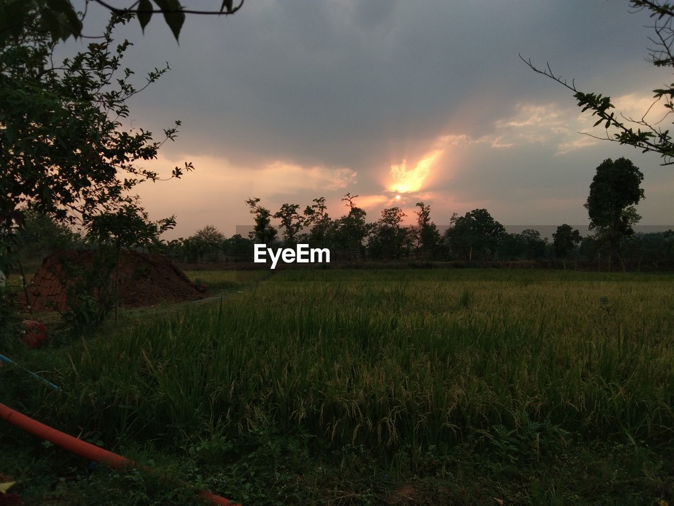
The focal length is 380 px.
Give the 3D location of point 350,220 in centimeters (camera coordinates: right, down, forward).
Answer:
(113, -266, 3108)

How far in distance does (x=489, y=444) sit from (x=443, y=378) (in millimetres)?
640

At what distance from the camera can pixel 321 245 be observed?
2770cm

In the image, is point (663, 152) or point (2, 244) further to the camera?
point (2, 244)

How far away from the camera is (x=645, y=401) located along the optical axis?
3006mm

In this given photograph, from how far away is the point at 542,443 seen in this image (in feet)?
8.96

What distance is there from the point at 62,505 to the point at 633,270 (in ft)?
107

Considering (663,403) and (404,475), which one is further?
(663,403)

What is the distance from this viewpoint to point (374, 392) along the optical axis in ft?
9.55

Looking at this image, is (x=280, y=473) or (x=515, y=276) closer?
(x=280, y=473)

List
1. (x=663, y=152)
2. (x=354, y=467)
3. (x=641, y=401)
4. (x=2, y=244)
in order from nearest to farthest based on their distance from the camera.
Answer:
1. (x=663, y=152)
2. (x=354, y=467)
3. (x=641, y=401)
4. (x=2, y=244)

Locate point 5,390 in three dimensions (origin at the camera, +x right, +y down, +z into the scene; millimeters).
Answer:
(-2885, 1198, 3350)

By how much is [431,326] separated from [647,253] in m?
29.9

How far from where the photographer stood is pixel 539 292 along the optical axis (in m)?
9.65

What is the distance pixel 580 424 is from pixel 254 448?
246 cm

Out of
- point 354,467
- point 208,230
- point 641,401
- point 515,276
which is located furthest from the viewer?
point 208,230

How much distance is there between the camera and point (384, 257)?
98.6ft

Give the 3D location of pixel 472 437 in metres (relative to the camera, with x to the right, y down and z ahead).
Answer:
(0.97, 1.31, 2.75)

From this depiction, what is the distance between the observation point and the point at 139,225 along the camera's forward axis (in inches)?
249

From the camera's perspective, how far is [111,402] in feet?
9.79

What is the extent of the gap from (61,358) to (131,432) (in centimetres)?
168

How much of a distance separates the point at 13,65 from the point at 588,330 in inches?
286

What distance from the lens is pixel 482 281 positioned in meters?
13.4
